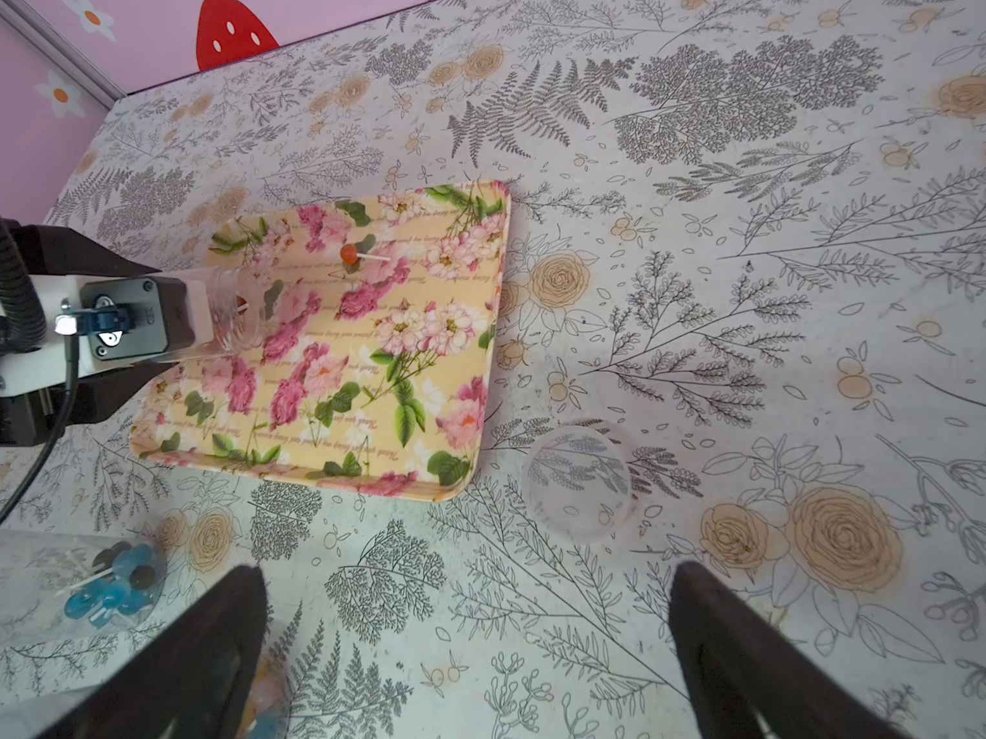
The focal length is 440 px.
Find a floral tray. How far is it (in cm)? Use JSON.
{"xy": [352, 405], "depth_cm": 30.0}
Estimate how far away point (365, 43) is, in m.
0.49
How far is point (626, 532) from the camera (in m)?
0.22
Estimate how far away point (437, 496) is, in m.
0.24
